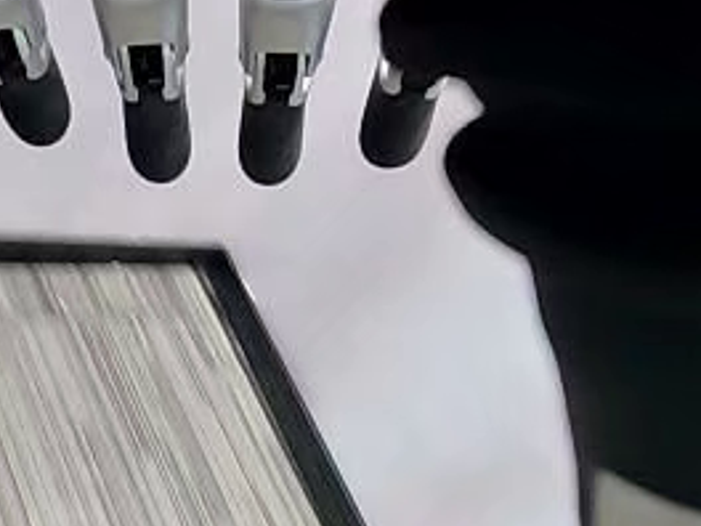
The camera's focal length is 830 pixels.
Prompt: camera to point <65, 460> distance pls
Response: Point <65, 460> sits about 844 millimeters away.

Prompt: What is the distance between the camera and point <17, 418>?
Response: It's 834 millimeters away.

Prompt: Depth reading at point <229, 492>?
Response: Point <229, 492> sits about 982 millimeters away.

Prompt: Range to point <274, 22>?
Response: The camera is 145 millimeters from point <274, 22>.

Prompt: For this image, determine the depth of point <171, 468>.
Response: I'd say 940 millimeters.

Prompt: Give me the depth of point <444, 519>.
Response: Around 958 millimeters.

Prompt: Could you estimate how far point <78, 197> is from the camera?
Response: Around 861 millimeters.

